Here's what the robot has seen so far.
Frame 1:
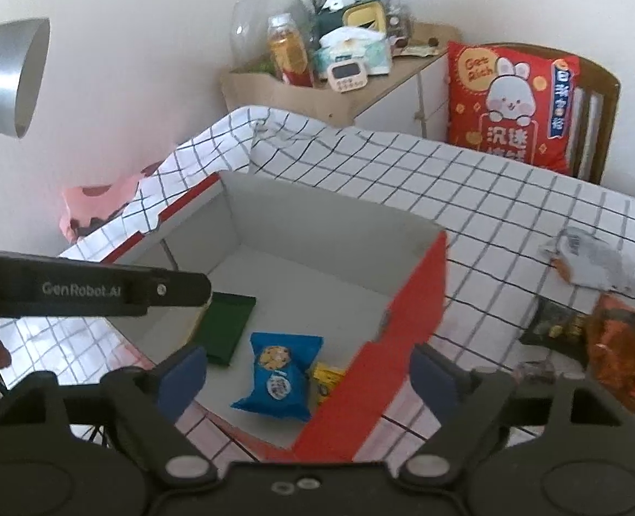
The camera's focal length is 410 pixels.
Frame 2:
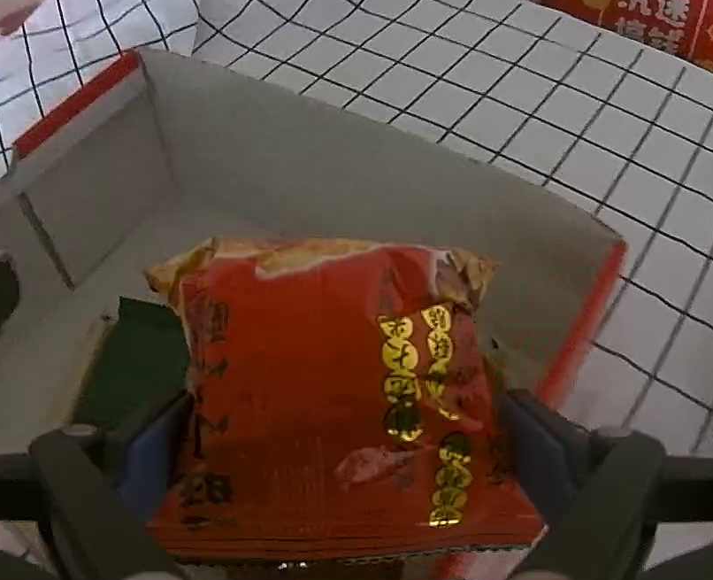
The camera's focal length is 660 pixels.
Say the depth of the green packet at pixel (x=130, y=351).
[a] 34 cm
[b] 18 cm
a
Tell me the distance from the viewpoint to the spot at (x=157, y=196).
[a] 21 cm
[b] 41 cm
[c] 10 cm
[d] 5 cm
b
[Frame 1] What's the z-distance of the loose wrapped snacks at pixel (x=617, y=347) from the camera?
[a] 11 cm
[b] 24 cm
b
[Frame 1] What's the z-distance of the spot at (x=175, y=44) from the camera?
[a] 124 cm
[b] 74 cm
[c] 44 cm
b
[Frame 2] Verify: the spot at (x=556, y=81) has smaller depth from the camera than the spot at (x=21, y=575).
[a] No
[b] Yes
a
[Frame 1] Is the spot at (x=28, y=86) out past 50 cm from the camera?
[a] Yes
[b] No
b
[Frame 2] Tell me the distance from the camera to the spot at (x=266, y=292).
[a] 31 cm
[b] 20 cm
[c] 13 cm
c
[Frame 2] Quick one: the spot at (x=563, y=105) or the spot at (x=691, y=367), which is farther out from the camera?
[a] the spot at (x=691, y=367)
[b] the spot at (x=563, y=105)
b
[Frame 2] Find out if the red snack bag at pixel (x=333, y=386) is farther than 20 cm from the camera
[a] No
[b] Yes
a
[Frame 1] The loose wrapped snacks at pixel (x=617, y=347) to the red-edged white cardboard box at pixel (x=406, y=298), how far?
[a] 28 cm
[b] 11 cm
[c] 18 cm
c
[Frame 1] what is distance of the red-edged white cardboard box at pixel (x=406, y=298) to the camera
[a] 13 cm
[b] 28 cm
b
